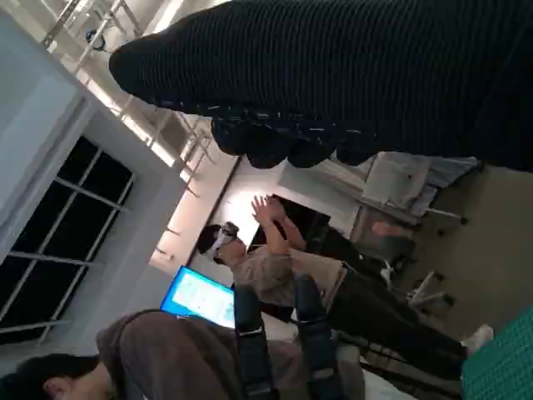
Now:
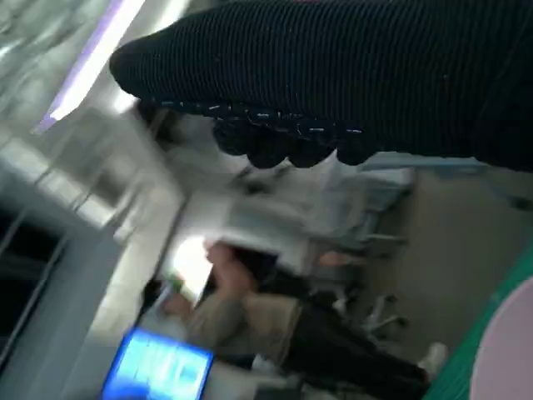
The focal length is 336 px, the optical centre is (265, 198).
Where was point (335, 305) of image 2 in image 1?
[382, 273]
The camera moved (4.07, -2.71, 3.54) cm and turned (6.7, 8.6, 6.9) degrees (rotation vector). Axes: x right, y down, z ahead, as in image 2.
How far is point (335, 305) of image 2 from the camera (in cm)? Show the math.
Same point in image 1: (382, 273)
Lens distortion: small
With the camera's turn undone = (382, 273) rotated by (-6.7, -8.6, -6.9) degrees = (341, 300)
Disparity in x = 341 - 335 = 6 px, too small to triangulate
Depth by eye ≈ 244.7 cm
